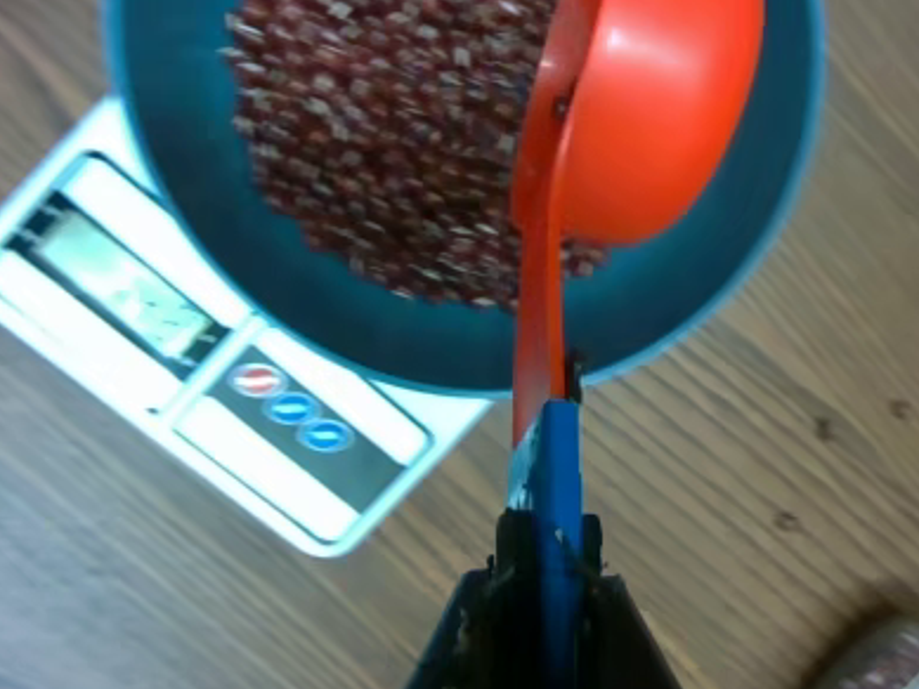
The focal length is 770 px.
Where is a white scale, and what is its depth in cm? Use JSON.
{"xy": [315, 442], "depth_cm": 25.9}
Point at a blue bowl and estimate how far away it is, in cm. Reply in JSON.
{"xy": [435, 348], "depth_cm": 20.4}
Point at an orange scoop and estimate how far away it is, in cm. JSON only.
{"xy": [655, 38], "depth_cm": 13.9}
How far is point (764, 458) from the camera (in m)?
0.321
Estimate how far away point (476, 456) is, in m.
0.292
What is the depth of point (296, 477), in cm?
26.1
